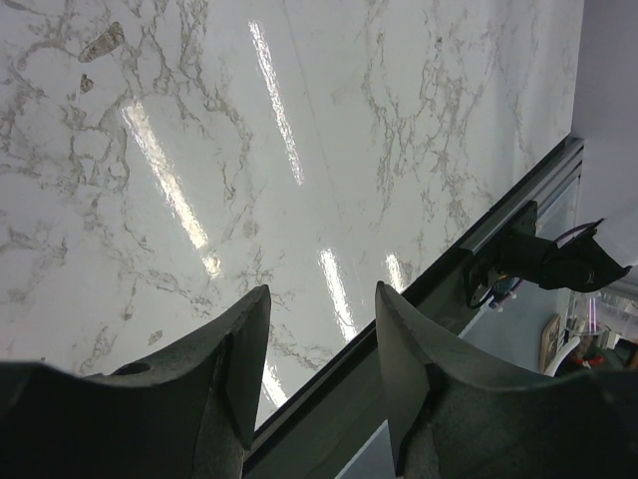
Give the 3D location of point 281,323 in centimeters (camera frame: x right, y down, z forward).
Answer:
(-3.5, 6.7, 31.9)

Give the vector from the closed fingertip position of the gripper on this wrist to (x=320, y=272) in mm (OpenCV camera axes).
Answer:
(-2, 8, 184)

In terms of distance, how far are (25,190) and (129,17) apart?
0.322 feet

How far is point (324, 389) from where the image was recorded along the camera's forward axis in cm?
38.3

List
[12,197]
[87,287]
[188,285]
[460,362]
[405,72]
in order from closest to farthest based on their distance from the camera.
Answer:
[460,362]
[12,197]
[87,287]
[188,285]
[405,72]

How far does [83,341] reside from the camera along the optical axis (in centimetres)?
21.9

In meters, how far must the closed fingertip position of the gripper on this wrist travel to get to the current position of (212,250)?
0.132

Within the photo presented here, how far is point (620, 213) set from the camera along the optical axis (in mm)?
443

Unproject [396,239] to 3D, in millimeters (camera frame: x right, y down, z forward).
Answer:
(72, -2, 393)

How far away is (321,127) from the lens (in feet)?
0.956

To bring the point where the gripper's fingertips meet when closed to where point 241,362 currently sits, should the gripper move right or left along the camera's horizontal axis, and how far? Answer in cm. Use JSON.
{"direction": "left", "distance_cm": 1.9}

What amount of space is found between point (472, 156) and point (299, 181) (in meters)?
0.252

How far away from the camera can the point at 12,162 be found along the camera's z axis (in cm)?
17.7

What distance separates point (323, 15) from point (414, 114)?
0.429 feet

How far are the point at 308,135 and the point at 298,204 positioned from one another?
0.051m

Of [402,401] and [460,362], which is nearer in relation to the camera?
[460,362]

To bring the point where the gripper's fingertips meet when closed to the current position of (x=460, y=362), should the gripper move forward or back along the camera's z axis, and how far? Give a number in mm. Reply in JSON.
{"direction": "back", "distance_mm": 75}

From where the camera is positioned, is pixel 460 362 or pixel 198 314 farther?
pixel 198 314

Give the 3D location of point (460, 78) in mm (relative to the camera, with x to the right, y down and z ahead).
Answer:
(137, -165, 392)

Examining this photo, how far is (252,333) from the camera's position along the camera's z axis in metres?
0.112

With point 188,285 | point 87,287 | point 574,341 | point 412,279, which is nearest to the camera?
point 87,287

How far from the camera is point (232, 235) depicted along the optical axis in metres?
0.265

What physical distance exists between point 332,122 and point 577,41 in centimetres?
49.3

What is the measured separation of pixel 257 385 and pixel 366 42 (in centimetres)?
27.0

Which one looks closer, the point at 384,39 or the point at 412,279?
the point at 384,39

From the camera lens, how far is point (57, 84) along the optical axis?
180 mm

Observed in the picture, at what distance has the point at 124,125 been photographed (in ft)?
0.666
